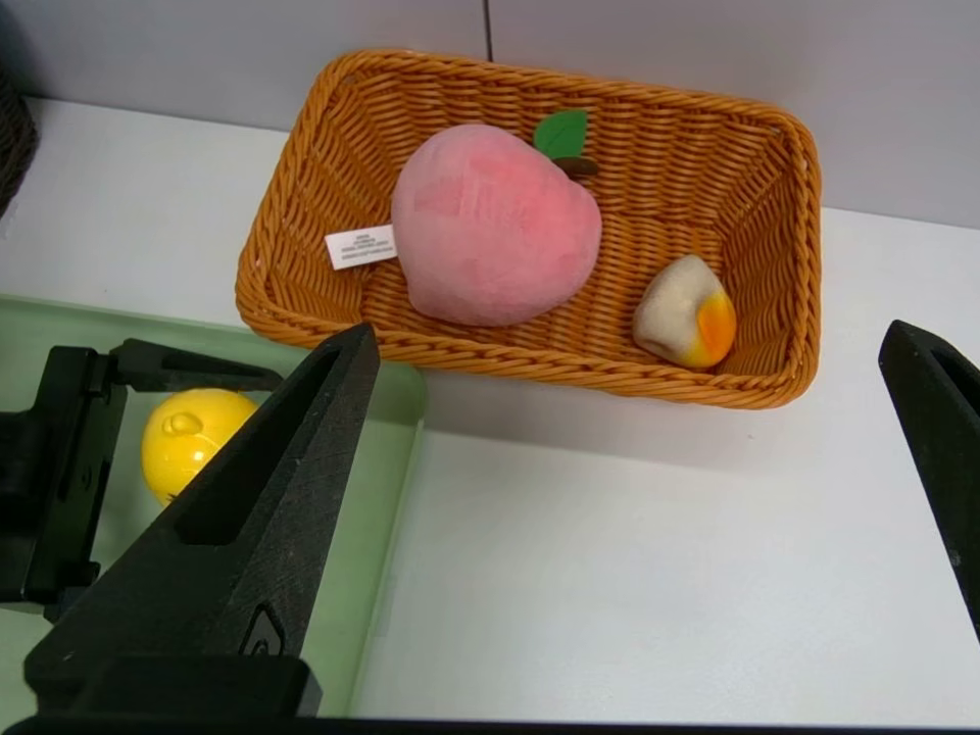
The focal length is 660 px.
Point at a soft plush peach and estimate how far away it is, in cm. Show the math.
Position in the image: (494, 217)
Endpoints: (393, 225), (600, 225)
Size in the image = 600 - 393 = 207 px
Physical size ≈ 11.6 cm
Distance = focal length · physical size / size in the image = 660 · 11.6 / 207 = 37.0 cm
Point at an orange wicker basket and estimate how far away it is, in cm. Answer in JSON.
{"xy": [702, 187], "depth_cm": 43.3}
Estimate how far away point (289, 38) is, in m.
0.410
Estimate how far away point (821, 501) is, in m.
0.393
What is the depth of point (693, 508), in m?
0.387
